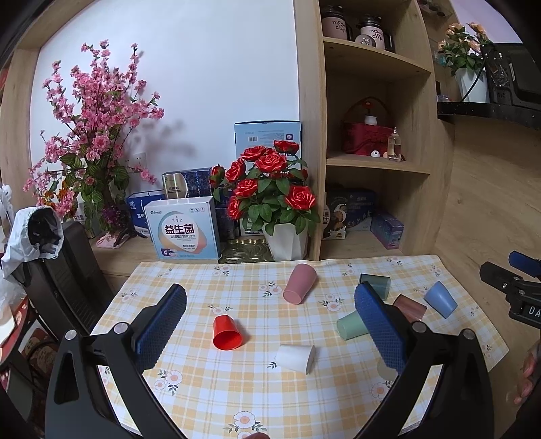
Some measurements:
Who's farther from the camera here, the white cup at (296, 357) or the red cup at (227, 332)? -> the red cup
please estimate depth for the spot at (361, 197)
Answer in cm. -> 88 cm
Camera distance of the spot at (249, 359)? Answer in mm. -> 376 mm
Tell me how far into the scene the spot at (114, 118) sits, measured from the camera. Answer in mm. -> 549 mm
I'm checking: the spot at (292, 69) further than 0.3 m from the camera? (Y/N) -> Y
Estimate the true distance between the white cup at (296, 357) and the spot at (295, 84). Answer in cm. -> 96 cm
